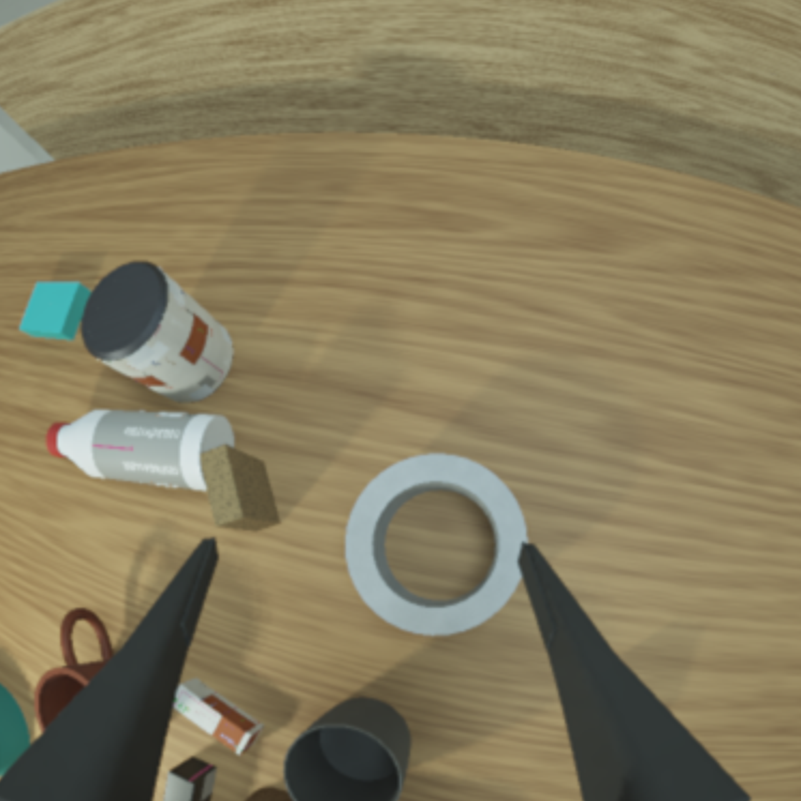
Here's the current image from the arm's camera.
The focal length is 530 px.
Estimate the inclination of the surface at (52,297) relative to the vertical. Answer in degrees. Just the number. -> 90
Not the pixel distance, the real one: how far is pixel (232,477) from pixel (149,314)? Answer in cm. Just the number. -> 11.6
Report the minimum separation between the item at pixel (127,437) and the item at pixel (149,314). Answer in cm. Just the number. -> 1.5
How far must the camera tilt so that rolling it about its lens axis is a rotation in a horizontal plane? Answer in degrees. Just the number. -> 18
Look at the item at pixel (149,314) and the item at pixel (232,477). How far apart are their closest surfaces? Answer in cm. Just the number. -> 6.7
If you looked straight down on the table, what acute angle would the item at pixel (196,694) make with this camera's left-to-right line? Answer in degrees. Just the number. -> 28
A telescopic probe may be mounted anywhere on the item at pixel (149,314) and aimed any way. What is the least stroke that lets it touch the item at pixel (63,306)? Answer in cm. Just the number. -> 11.5
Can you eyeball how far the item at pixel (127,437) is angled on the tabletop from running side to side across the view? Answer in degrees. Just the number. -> 5
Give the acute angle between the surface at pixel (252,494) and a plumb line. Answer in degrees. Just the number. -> 0
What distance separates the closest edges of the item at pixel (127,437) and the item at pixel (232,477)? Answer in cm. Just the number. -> 0.7
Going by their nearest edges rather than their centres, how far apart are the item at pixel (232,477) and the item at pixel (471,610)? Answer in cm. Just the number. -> 6.1
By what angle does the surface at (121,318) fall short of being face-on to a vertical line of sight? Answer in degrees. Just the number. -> 0
